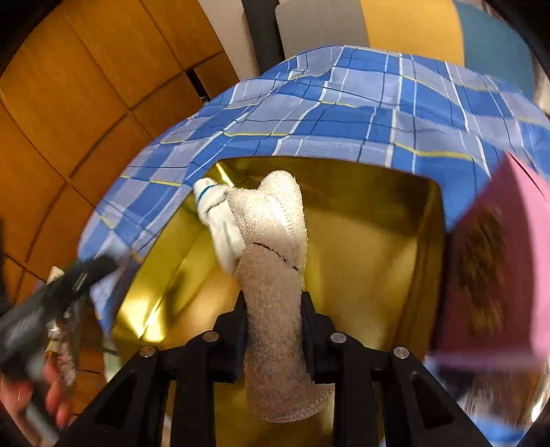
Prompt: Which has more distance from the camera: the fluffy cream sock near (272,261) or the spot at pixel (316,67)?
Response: the spot at pixel (316,67)

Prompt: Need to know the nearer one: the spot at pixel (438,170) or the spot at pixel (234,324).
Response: the spot at pixel (234,324)

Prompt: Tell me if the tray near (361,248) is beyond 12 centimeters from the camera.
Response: yes

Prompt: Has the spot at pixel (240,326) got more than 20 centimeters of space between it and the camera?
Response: no

